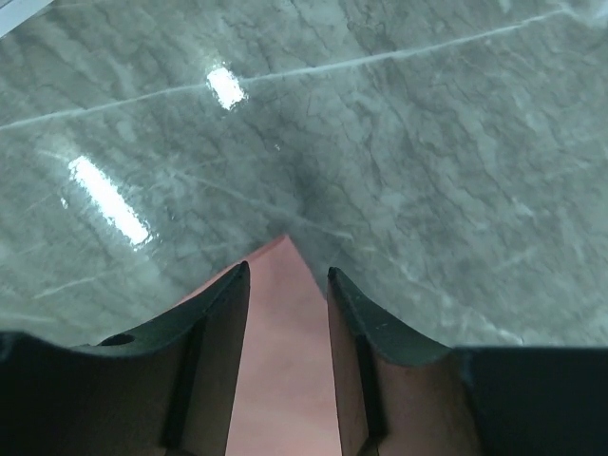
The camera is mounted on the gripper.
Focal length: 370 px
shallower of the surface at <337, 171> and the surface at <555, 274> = the surface at <337, 171>
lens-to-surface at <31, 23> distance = 15.0 centimeters
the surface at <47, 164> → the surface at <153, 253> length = 6.0 centimeters
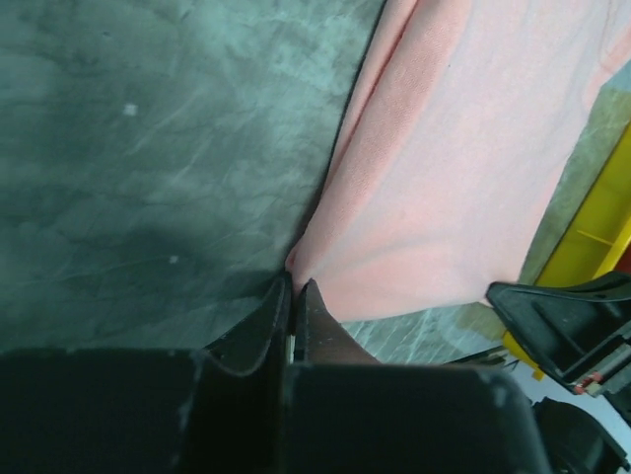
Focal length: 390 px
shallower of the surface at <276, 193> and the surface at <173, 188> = the surface at <173, 188>
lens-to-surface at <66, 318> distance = 10.0 centimeters
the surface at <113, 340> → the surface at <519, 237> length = 27.2 centimeters
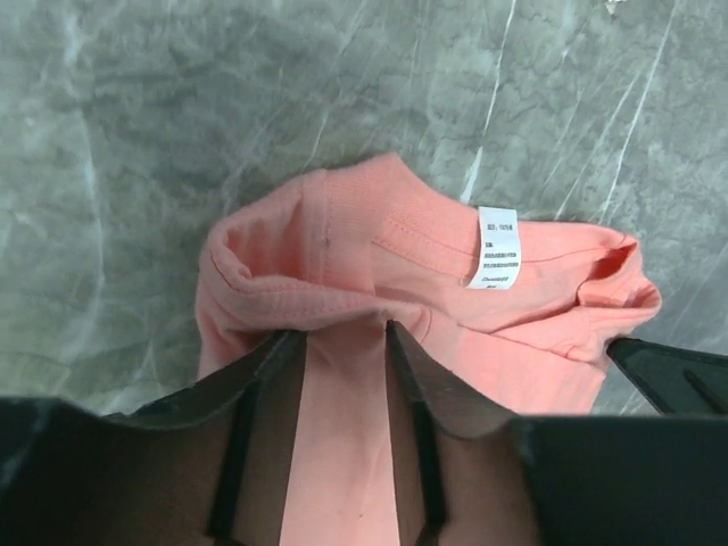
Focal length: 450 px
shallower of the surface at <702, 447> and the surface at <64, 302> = the surface at <702, 447>
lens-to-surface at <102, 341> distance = 12.3 centimeters
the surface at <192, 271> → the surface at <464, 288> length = 10.6 centimeters
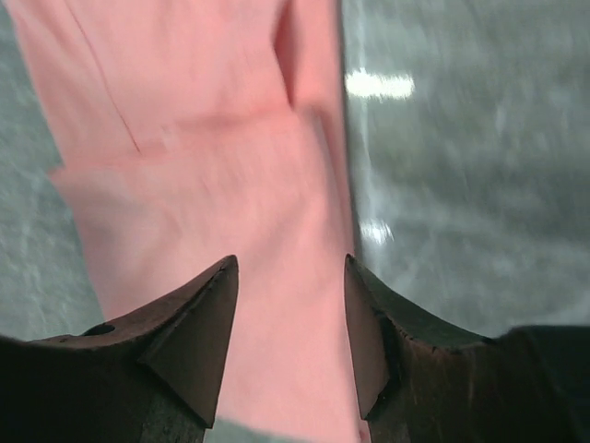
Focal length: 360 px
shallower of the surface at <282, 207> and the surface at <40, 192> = the surface at <282, 207>
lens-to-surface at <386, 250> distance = 20.7 centimeters
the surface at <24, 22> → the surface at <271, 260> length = 24.7 centimeters
